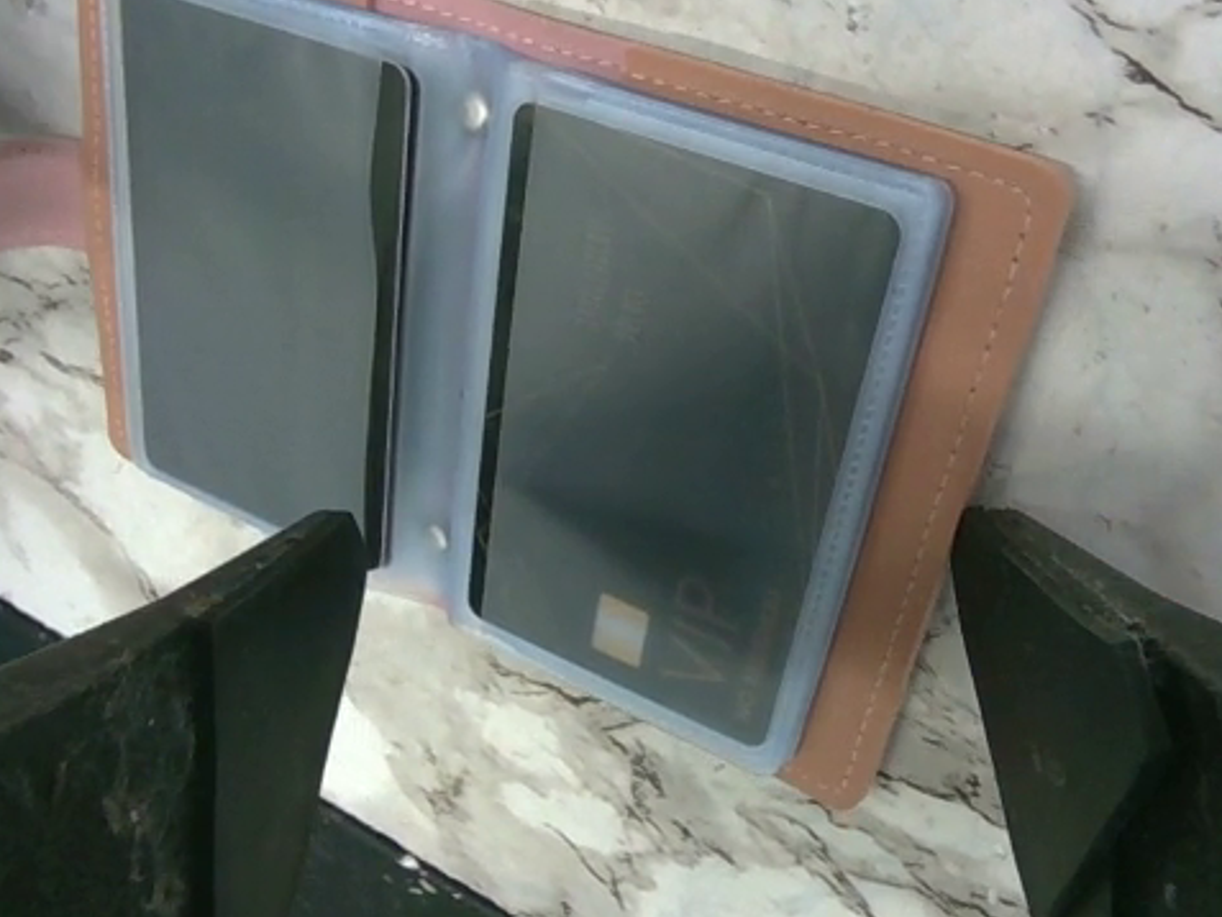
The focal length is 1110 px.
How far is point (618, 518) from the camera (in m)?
0.164
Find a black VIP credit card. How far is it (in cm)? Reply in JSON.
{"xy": [692, 272], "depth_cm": 14.6}
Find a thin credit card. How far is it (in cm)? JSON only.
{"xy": [262, 113], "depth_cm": 16.7}
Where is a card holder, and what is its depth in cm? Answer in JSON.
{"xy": [572, 300], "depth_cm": 15.5}
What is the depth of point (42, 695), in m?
0.084
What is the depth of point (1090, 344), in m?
0.137
